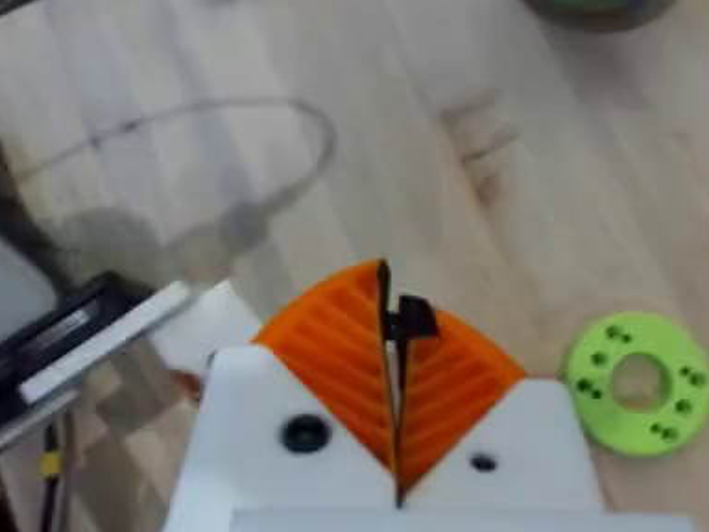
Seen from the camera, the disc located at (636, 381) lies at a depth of 42.4 cm.
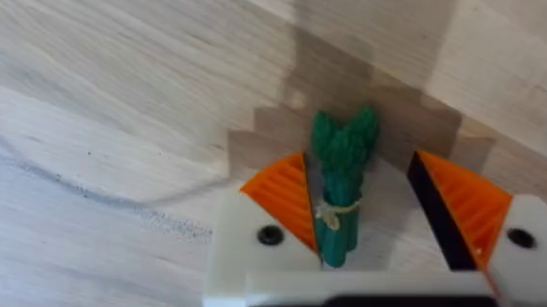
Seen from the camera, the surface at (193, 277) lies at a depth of 25.7 cm.
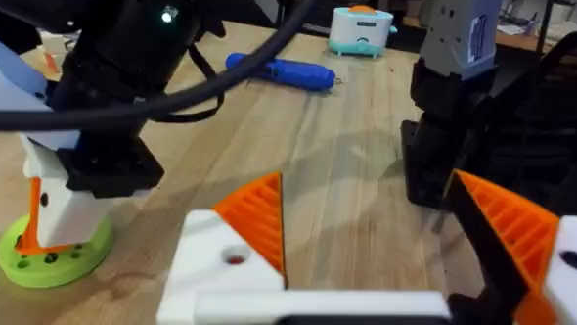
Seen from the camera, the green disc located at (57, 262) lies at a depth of 29.2 cm.
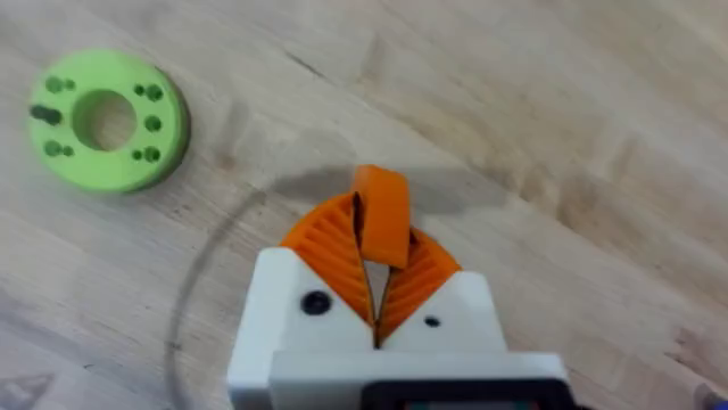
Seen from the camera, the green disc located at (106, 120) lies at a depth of 27.3 cm.
